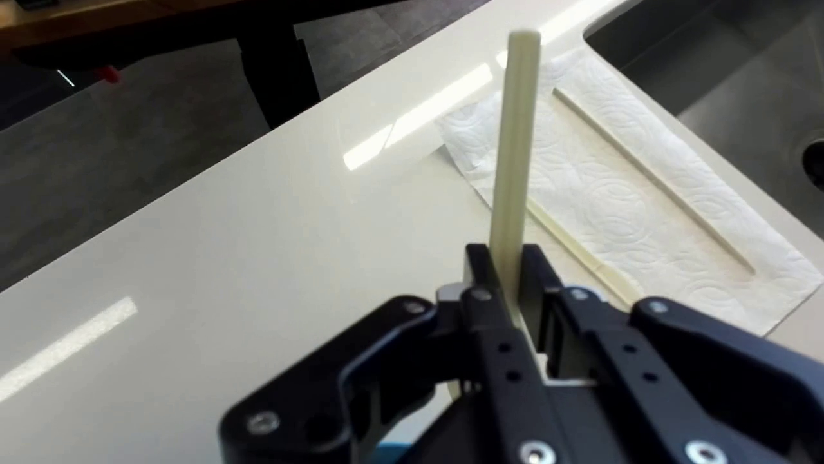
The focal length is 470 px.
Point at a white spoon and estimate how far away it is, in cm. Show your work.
Pixel: (515, 155)
Edges: (495, 177), (528, 179)
Span in pixels = √((528 - 495)² + (179 - 177)²) = 33 px
Physical span ≈ 1.0 cm
Depth = focal length × physical span / span in pixels = 470 × 1.0 / 33 = 14.2 cm
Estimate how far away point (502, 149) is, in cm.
15.2
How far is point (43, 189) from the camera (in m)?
1.369
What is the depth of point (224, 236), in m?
0.371
